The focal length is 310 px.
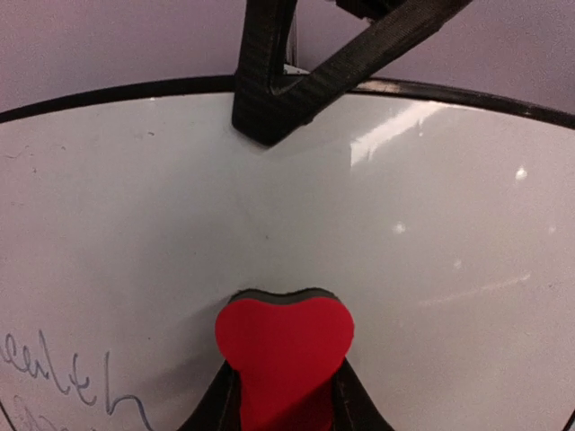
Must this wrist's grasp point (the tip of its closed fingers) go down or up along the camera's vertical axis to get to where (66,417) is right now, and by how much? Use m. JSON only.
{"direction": "down", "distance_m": 0.079}

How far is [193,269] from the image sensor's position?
10.4cm

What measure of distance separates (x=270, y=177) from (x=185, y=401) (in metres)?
0.105

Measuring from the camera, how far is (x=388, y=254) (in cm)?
9.3

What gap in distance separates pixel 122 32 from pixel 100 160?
19.77 inches

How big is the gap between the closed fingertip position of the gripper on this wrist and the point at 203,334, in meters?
0.035

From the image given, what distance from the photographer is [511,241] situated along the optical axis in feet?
0.286

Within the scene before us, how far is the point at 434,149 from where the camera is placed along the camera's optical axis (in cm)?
8.7

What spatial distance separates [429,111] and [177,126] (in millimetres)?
82

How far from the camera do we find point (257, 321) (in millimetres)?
77

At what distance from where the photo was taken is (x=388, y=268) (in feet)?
0.307

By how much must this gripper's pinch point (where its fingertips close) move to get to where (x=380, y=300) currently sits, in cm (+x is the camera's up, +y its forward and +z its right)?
(2.2, 0.1, 3.1)

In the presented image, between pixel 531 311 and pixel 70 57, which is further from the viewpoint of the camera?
pixel 70 57

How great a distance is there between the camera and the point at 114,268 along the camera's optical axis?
0.355 feet

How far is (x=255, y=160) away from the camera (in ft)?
0.312

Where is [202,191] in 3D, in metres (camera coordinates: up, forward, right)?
(0.007, 0.099, -0.027)

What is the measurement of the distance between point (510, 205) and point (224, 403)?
108 millimetres

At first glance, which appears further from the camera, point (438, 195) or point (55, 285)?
point (55, 285)

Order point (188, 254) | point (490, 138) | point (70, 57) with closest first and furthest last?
point (490, 138) < point (188, 254) < point (70, 57)

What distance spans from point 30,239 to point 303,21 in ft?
2.419

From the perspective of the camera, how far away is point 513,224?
0.086 meters

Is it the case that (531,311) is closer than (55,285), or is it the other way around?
(531,311)

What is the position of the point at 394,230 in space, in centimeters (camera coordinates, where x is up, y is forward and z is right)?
(-0.6, 9.2, 3.4)

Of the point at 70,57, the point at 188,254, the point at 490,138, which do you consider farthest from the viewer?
the point at 70,57

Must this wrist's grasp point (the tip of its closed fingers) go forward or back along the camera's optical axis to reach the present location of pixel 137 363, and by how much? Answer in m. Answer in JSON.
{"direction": "forward", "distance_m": 0.020}

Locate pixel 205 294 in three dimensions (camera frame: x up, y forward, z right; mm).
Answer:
(-30, 105, -28)
